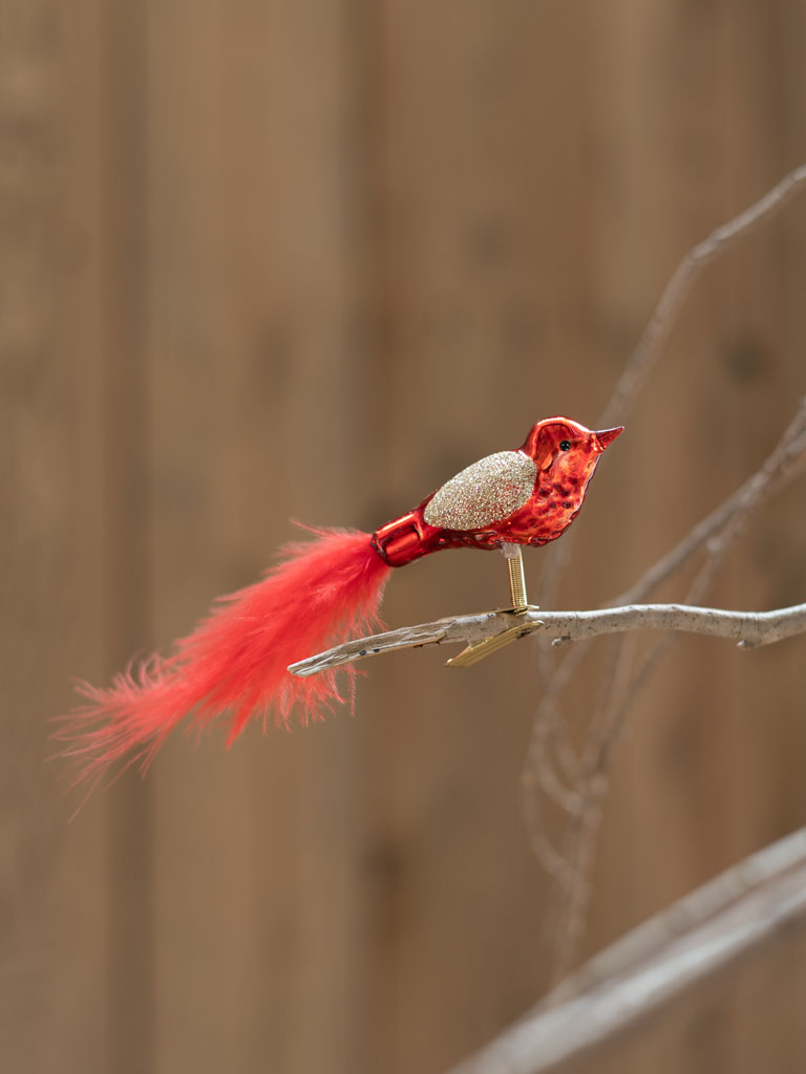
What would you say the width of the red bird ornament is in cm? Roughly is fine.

3

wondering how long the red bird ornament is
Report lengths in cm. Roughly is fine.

16

